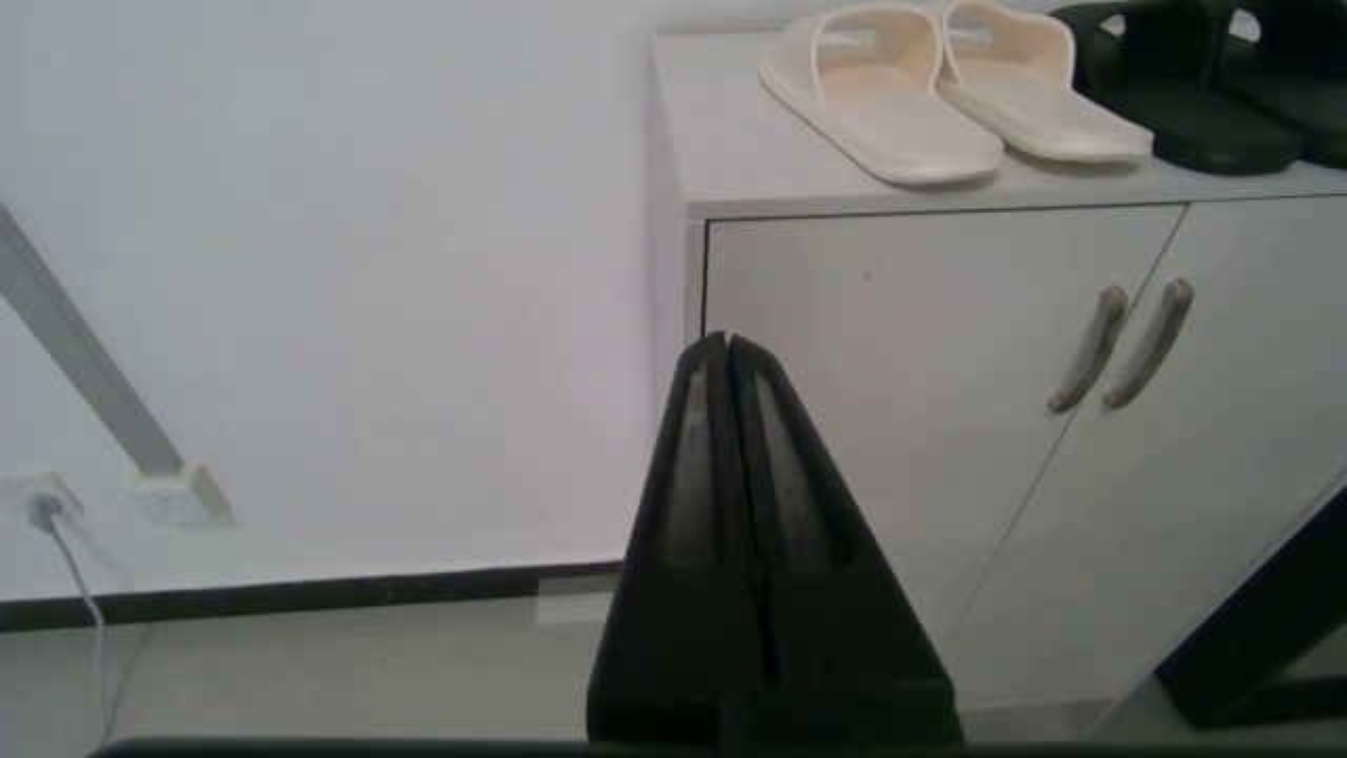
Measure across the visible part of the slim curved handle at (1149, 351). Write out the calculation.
Physical span ~ 7.9 cm
Edges: (1117, 408), (1188, 283)
Span in the image = sqrt((1188 - 1117)**2 + (408 - 283)**2) = 144 px
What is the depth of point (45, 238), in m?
0.537
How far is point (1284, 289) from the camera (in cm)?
35.6
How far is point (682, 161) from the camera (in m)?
0.309
